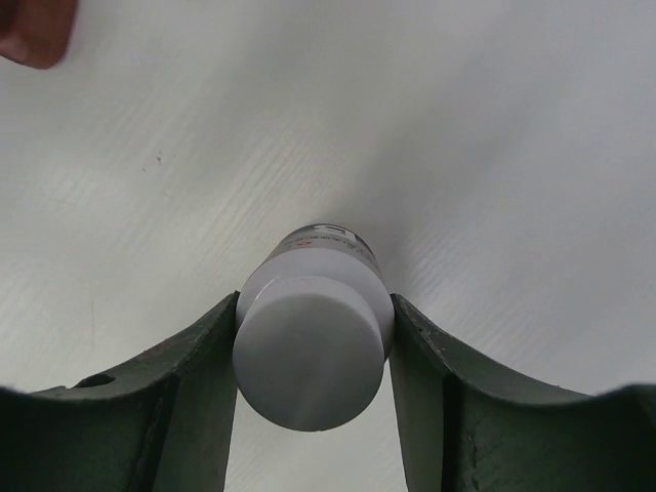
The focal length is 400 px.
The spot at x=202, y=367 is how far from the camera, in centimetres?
Roughly 8.2cm.
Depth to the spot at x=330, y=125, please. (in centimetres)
The camera is 18.3cm from the spot at x=330, y=125.
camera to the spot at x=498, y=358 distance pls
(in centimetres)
Close to 19.9cm.
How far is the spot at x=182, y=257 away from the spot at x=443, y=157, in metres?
~0.134m
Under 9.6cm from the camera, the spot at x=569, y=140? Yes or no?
no
